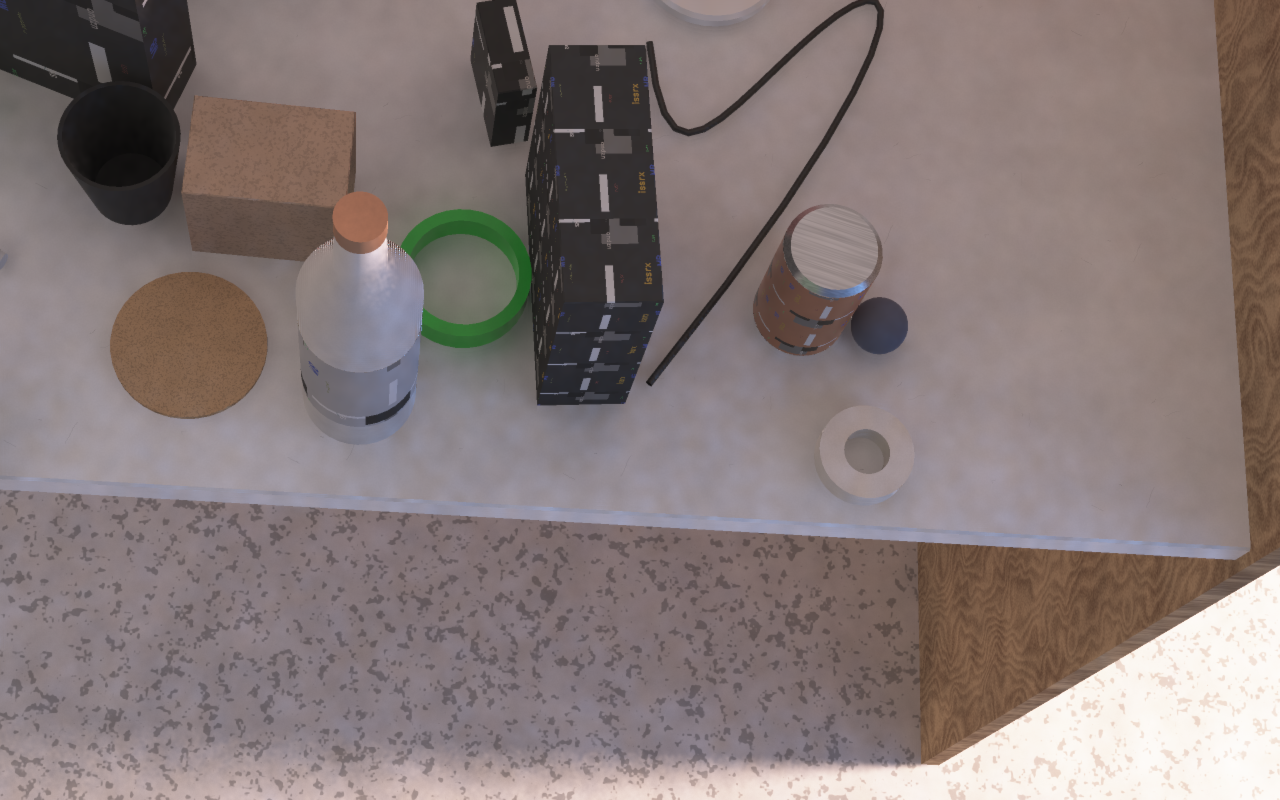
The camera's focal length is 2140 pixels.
Length of the straight line joining the box at (265, 176) and the can at (817, 279) (metres)? Tell me briefly.
Roughly 0.36 m in a straight line.
Tell me the distance from the camera to the can at (817, 279). Answer in metres. Tell me briefly.
1.38 m.
Report the depth value at the bottle at (359, 326). Answer in metres. Tell me briefly.
1.25 m, roughly.
Camera distance of the box at (265, 176) (metres)? Tell me briefly.
Its depth is about 1.38 m.
How far from the camera would you say pixel (1254, 582) is (metres)? Tell me briefly.
Around 2.48 m.
